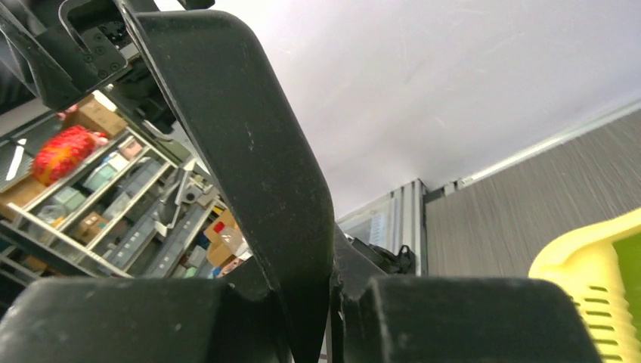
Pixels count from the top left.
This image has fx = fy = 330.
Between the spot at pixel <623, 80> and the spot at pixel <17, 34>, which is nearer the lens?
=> spot at pixel <17, 34>
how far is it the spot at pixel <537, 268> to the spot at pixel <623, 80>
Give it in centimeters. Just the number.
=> 43.9
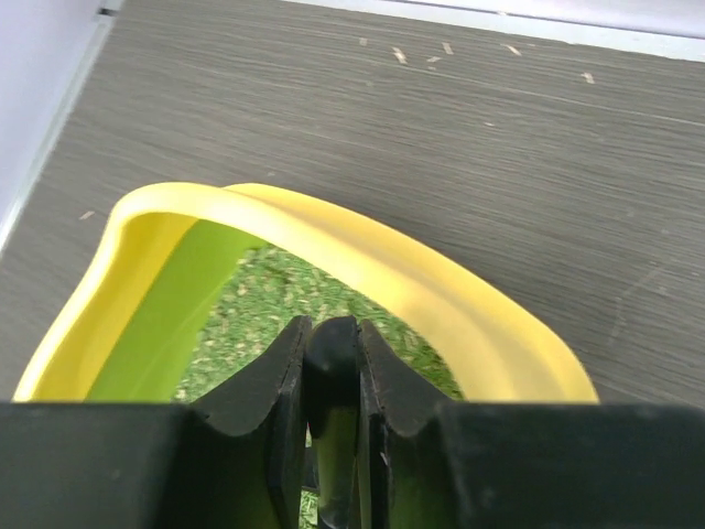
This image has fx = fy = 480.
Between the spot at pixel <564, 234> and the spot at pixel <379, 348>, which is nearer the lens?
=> spot at pixel <379, 348>
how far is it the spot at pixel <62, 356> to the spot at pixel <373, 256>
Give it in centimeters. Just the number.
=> 17.9
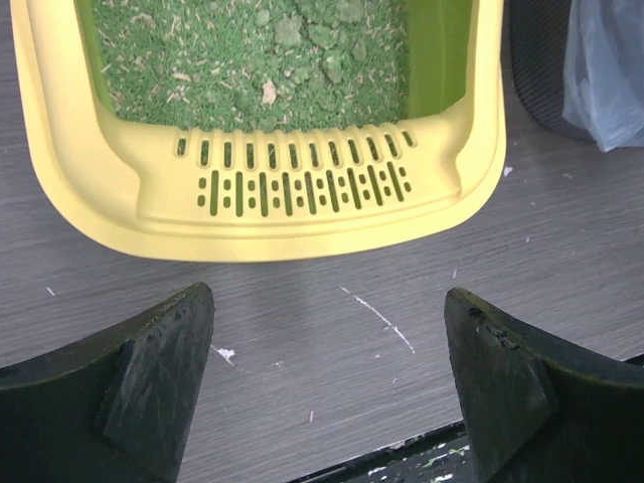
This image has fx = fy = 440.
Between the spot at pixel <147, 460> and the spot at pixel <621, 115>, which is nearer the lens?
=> spot at pixel <147, 460>
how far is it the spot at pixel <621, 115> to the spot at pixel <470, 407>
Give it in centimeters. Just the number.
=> 26.1
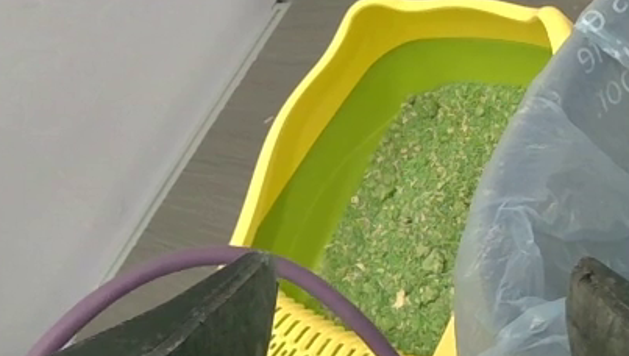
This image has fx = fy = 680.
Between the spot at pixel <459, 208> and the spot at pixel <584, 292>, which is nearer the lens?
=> spot at pixel <584, 292>
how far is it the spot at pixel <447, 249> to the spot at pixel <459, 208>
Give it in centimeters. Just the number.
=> 3.9
